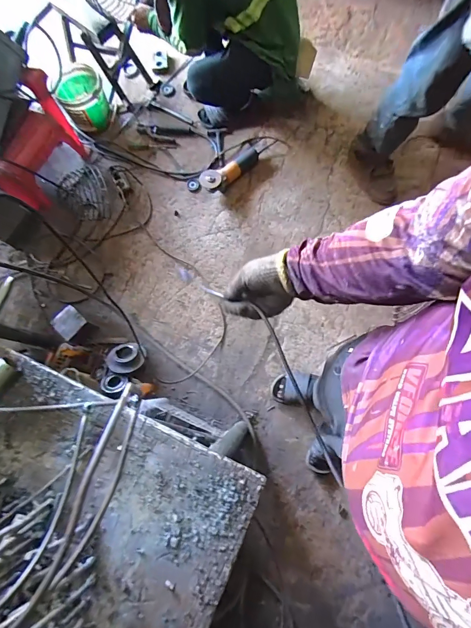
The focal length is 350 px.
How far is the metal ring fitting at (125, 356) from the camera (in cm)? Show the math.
Edge pixels: (104, 359), (145, 359)
Physical size ≈ 14.8 cm
Apparent size = 145 - 104 = 41 px
Depth = focal length * physical size / apparent size = 350 * 14.8 / 41 = 126.3 cm
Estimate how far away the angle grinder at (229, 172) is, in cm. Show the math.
Edge pixels: (200, 186), (259, 155)
Physical size ≈ 27.2 cm
Apparent size = sqrt((259 - 200)^2 + (186 - 155)^2) = 67 px
Depth = focal length * physical size / apparent size = 350 * 27.2 / 67 = 142.1 cm
